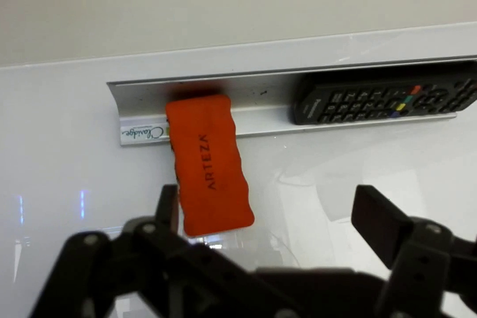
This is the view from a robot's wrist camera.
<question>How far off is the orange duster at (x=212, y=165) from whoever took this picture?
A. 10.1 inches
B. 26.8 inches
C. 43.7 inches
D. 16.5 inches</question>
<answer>A</answer>
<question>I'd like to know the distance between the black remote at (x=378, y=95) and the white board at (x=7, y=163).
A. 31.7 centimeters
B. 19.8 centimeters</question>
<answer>A</answer>
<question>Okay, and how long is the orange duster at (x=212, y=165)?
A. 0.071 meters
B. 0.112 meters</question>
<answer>B</answer>
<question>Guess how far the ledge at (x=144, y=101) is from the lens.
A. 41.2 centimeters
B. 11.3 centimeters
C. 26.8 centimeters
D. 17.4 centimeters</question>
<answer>C</answer>
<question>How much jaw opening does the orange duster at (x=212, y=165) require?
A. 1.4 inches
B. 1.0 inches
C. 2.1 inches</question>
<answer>C</answer>
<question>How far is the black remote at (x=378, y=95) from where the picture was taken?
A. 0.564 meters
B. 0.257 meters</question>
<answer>B</answer>
